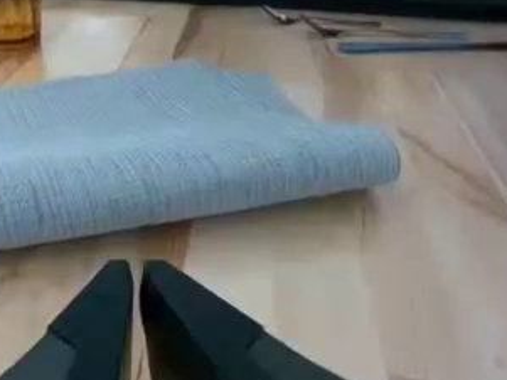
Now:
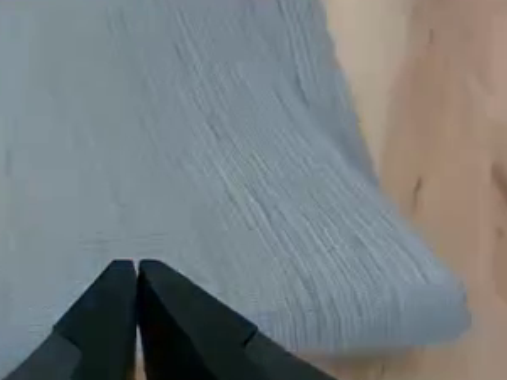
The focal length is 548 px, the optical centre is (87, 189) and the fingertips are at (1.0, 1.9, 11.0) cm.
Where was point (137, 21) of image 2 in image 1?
[149, 84]
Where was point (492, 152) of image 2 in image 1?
[394, 123]
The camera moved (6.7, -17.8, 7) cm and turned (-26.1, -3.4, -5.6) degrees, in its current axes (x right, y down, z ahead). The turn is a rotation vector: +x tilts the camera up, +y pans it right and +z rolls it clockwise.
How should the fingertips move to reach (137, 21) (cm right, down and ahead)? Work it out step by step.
Match in image 1: (149, 84)
Lens distortion: small
With the camera's turn undone = (149, 84) rotated by (26.1, 3.4, 5.6) degrees = (227, -215)
Disparity in y = -215 - 21 = -236 px
Pixels from centre = -215 - 189 = -404 px
Depth = (focal length × move down - pixels from centre × move ahead) / disparity = (548 × (-17.8) - (-404) × 7) / (-236) = (-9754.4 - (-2828)) / (-236) = -6926.4 / (-236) = 29.3 cm
Right of the camera = (x - centre x) × depth / focal length = (137 - 87) × 29.3 / 548 = 2.7 cm
Down from the camera = (y - centre y) × depth / focal length = (21 - 189) × 29.3 / 548 = -9.0 cm
From the fingertips = (right, down, depth) - fingertips = (2.7, -9.0, 29.3) - (1.0, 1.9, 11.0) = (1.7, -10.9, 18.3) cm
Would closing now pinch that exact spot? no
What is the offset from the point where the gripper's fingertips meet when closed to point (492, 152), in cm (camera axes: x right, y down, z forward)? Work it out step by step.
Match in image 1: (394, 123)
Lens distortion: small
With the camera's turn undone = (394, 123) rotated by (26.1, 3.4, 5.6) degrees = (517, -133)
Disparity in y = -133 - 152 = -285 px
Pixels from centre = -133 - 189 = -322 px
Depth = (focal length × move down - pixels from centre × move ahead) / disparity = (548 × (-17.8) - (-322) × 7) / (-285) = (-9754.4 - (-2254)) / (-285) = -7500.4 / (-285) = 26.3 cm
Right of the camera ≈ 19.8 cm
Down from the camera ≈ -1.8 cm
From the fingertips = (right, down, depth) - fingertips = (19.8, -1.8, 26.3) - (1.0, 1.9, 11.0) = (18.8, -3.7, 15.3) cm
Would closing now pinch that exact spot? no
